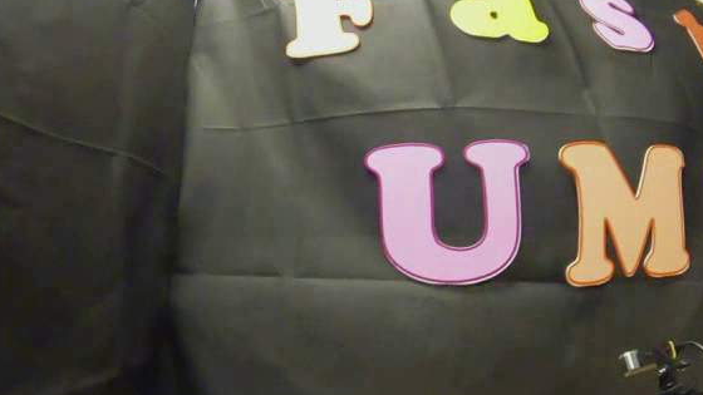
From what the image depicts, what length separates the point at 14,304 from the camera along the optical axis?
0.974 ft

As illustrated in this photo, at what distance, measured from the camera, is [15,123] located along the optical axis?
0.329 metres

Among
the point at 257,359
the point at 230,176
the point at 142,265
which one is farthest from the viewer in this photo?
the point at 230,176

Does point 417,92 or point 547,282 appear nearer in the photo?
point 547,282

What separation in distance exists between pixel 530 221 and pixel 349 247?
355mm

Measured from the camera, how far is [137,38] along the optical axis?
0.637m

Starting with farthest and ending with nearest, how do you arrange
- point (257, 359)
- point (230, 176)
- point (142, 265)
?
point (230, 176)
point (257, 359)
point (142, 265)

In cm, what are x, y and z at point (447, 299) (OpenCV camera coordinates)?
(18.1, 19.7, 68.6)

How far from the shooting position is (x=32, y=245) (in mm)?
343

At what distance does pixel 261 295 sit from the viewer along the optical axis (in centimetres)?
73.5

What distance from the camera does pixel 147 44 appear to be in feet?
2.225

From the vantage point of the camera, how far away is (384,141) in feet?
2.577

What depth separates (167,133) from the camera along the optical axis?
0.756 m

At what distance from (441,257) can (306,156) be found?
34.9 centimetres

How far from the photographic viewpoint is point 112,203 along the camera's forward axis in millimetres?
529

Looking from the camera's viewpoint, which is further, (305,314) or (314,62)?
(314,62)

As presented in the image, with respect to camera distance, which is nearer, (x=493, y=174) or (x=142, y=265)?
(x=142, y=265)

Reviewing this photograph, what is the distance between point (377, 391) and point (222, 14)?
1096mm

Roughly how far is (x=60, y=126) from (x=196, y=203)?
1.418ft

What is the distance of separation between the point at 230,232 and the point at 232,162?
0.586ft

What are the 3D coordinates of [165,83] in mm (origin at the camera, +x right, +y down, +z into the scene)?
(-375, -294, 755)

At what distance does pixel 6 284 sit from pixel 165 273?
0.402 metres

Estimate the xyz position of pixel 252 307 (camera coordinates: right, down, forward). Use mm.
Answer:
(-189, 246, 731)
